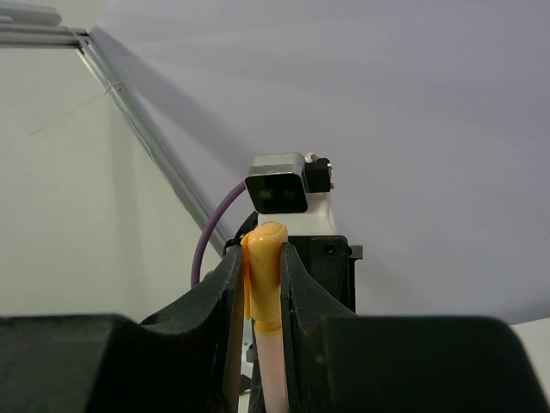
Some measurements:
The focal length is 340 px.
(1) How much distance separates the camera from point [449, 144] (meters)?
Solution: roughly 0.529 m
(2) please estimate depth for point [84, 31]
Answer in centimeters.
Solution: roughly 99.6 cm
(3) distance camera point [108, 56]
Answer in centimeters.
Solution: roughly 87.2 cm
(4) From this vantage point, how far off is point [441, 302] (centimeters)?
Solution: roughly 64.2 cm
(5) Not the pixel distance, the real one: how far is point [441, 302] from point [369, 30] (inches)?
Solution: roughly 19.6 in
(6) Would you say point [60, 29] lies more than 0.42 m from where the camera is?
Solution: yes
